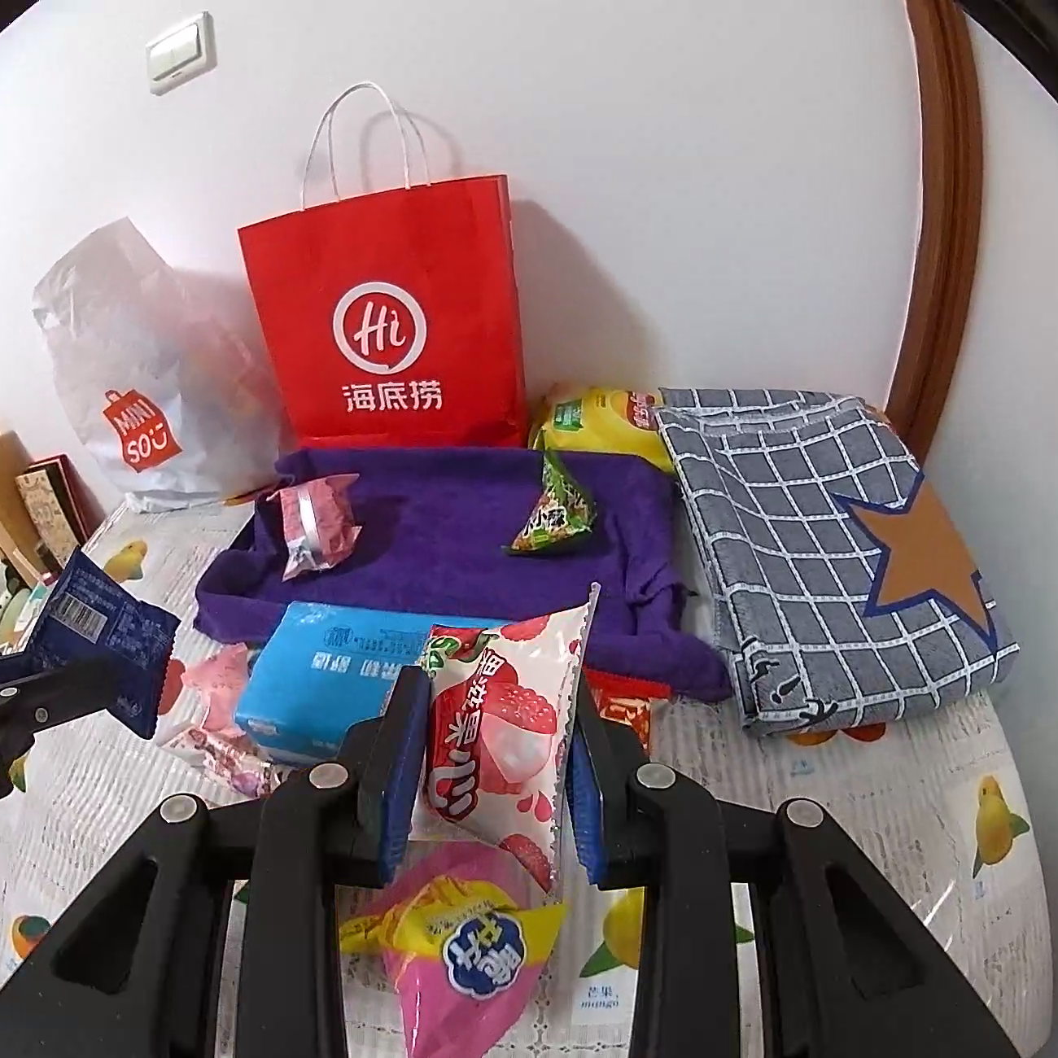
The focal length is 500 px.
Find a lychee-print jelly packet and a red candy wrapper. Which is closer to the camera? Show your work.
Lychee-print jelly packet: at (502, 684), depth ~ 10.4 cm
Red candy wrapper: at (321, 531), depth ~ 36.8 cm
Comparison: 10.4 < 36.8
Closer: lychee-print jelly packet
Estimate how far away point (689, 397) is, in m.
0.444
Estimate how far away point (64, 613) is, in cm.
13.6
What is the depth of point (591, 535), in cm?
38.8
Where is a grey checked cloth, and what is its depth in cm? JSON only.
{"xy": [823, 652], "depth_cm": 25.5}
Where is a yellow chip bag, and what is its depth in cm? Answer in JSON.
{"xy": [583, 420], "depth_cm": 45.1}
